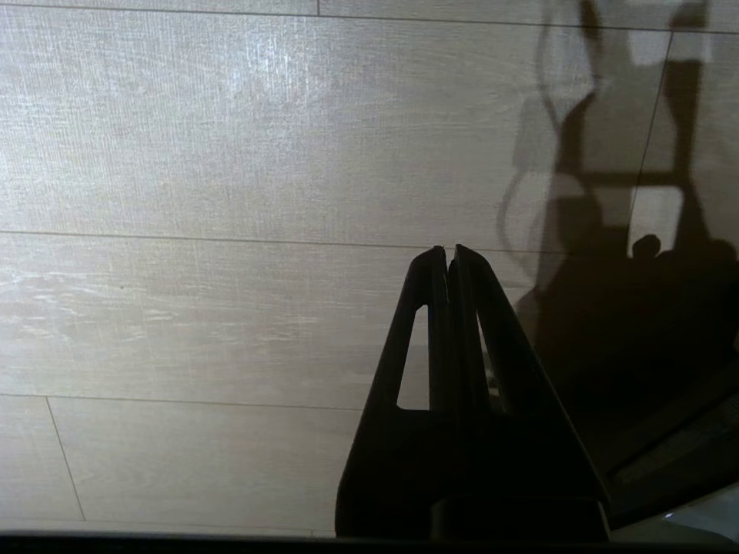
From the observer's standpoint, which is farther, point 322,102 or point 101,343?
point 101,343

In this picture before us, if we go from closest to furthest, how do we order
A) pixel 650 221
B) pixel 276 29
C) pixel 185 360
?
1. pixel 276 29
2. pixel 650 221
3. pixel 185 360

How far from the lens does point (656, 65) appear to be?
39.7cm

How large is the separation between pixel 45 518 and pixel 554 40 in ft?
2.718

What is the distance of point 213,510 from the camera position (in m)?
0.653

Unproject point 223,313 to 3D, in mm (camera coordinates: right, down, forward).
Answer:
(-149, 37, 525)

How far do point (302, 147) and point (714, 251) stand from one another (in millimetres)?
396

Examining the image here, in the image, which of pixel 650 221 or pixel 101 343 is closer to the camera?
pixel 650 221

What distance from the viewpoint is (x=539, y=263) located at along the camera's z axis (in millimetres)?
475

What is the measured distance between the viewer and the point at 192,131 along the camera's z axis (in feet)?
1.487

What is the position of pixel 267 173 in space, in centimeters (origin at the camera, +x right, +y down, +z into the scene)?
(-9.1, -9.4, 46.3)

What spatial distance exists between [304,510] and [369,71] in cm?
52.3

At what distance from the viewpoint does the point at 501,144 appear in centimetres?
43.5

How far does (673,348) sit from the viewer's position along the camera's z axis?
497 millimetres

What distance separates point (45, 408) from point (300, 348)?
32.3 centimetres

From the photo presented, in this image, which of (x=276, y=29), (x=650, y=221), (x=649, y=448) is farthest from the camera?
(x=650, y=221)

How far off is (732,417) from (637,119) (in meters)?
0.254

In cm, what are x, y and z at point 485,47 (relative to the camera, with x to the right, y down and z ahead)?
(9.5, -18.8, 40.5)

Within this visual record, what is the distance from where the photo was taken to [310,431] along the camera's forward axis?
1.909 ft

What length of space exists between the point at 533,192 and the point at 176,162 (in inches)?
12.77

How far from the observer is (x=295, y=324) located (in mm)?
523

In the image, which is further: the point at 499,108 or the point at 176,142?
the point at 176,142

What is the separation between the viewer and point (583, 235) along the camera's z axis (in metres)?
0.460
